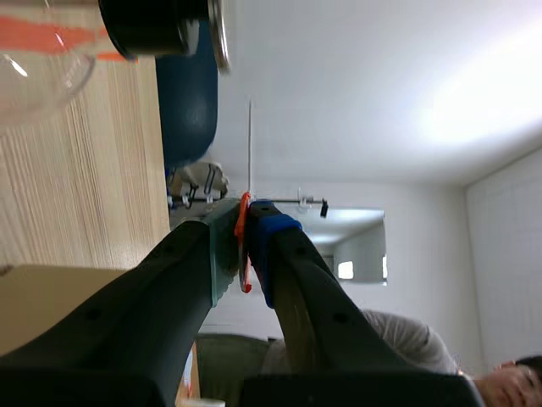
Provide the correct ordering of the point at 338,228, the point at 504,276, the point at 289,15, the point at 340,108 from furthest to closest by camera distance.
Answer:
the point at 338,228, the point at 504,276, the point at 340,108, the point at 289,15

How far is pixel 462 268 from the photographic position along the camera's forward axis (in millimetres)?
2436

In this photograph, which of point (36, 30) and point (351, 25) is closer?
point (36, 30)

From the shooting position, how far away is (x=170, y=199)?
1.90m

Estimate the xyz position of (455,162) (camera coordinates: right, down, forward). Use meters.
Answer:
(1.161, -0.253, 2.132)

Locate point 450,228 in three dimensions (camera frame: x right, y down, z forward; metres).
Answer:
(1.329, 0.207, 2.501)

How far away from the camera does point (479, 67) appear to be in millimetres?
1286

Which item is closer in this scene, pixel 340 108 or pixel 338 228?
pixel 340 108

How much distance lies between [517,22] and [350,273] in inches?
84.76

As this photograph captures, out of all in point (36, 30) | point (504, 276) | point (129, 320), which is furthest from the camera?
point (504, 276)

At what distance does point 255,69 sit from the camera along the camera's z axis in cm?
136.4

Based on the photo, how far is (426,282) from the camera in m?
2.43

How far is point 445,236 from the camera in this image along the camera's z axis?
8.173 feet

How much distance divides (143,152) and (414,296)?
2427 millimetres

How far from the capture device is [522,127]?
1688mm

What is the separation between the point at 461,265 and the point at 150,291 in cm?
279.1

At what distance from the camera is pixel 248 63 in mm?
1326

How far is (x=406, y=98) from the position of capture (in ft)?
4.93

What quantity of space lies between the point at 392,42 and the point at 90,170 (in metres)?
1.20

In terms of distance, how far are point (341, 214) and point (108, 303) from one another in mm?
2620

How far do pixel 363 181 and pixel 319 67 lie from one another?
4.508 feet

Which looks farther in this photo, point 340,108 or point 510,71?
point 340,108

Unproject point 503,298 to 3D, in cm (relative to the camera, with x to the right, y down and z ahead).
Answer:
(148.0, 63.0, 212.7)
